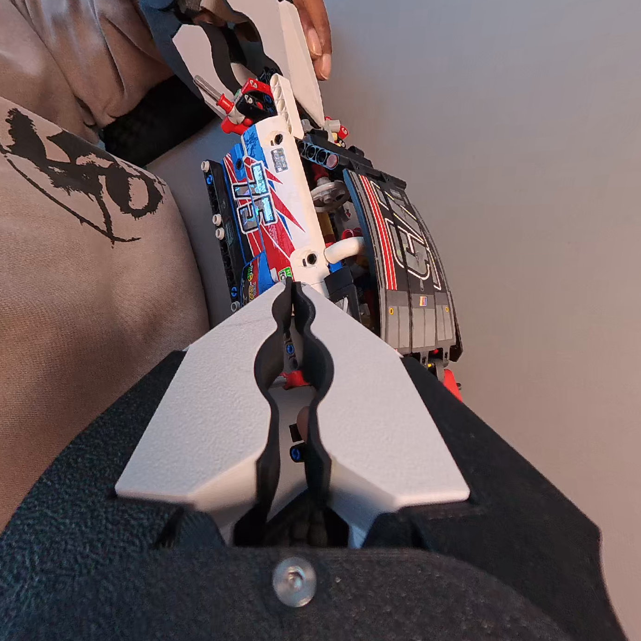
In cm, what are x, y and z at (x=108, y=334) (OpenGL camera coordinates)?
(-15.0, -1.0, -25.4)

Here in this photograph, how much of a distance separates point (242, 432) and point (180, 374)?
0.078 feet

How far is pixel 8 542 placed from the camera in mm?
54

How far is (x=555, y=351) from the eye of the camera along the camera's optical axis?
0.732 ft

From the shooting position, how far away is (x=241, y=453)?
0.229 feet

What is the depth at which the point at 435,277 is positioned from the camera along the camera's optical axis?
185mm

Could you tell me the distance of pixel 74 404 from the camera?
0.23 meters

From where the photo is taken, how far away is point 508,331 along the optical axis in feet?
0.77

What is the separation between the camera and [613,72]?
216 millimetres

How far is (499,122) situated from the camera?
0.24 metres

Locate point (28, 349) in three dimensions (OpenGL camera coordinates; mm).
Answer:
(-172, -17, -209)

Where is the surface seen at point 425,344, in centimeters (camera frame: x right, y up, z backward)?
(4.5, -1.0, -16.9)

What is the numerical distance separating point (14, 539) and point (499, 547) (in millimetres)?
74

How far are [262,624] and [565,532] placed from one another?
48 millimetres

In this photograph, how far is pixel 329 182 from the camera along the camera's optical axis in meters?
0.18

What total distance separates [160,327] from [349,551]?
0.27m

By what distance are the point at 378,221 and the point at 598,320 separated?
5.63 inches
